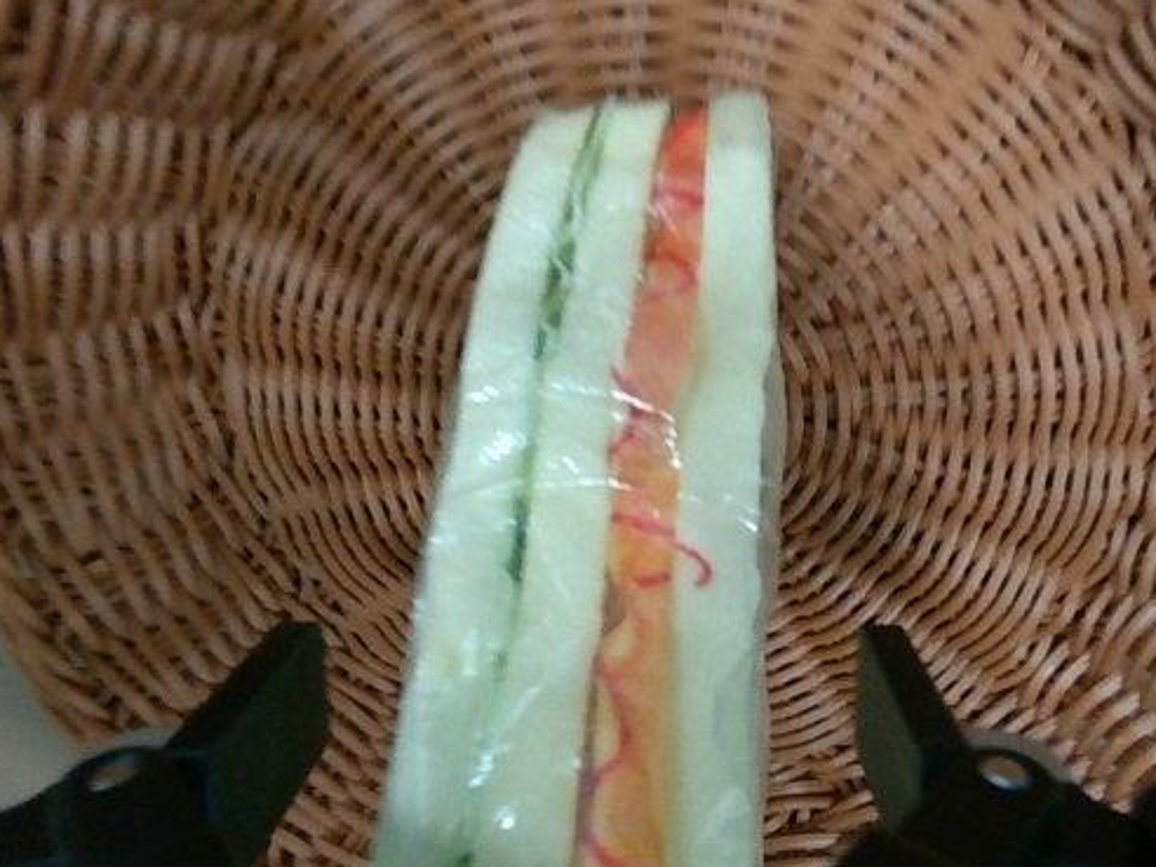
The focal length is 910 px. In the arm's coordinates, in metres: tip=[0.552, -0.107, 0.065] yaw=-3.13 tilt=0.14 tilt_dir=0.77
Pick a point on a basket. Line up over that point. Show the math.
Basket: pixel (1070, 27)
Spot straight below the gripper: (599, 637)
Offset right in the picture ≈ 0.085 m
Offset up in the picture ≈ 0.106 m
Picture right, in the arm's axes = (cos(yaw), sin(yaw)) = (cos(-3.13), sin(-3.13)) = (-1.000, -0.012)
Picture up, in the arm's axes = (-sin(yaw), cos(yaw)) = (0.012, -1.000)
Move = offset right × picture right + offset up × picture up = 0.085 × (-1.000, -0.012) + 0.106 × (0.012, -1.000) = (-0.084, -0.107) m
Target = tip + move = (0.552, -0.107) + (-0.084, -0.107) = (0.468, -0.214) m
Length of the move = √((-0.084)² + (-0.107)²) = 0.136 m
Lined up to begin with (within 0.02 m)? 0.136 ≥ 0.02, so no
